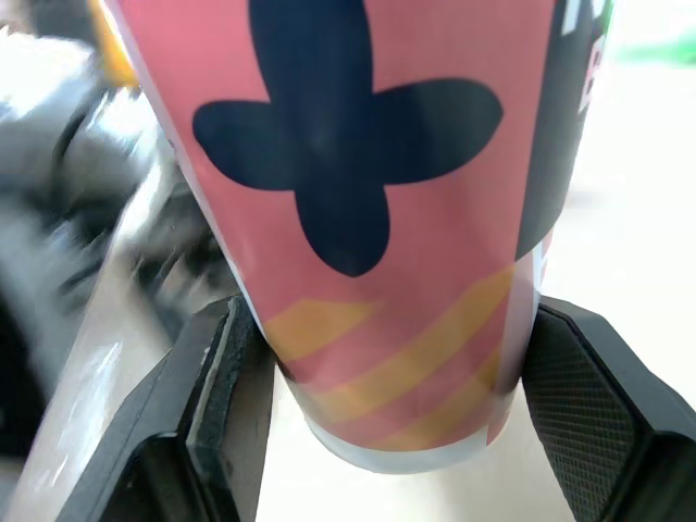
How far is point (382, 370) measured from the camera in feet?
0.220

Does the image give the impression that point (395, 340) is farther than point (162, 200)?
No

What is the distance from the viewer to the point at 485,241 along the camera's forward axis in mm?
56

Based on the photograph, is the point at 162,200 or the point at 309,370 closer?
the point at 309,370

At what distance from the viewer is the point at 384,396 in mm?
71

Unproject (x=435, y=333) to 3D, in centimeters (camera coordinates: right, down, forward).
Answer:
(1.2, 1.0, 6.3)

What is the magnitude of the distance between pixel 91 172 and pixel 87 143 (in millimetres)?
18

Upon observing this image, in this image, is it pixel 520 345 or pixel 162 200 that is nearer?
pixel 520 345

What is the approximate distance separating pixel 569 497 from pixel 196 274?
17.9 cm

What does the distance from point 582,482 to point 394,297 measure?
4.4cm

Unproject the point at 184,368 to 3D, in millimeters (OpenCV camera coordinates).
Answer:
(-25, 16, 64)

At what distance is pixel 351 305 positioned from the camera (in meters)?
0.060

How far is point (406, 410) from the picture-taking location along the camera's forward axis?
0.073 metres

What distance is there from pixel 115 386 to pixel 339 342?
0.175 metres

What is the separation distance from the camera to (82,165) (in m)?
0.235

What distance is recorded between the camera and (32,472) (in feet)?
0.542

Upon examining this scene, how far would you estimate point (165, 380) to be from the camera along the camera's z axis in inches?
2.45
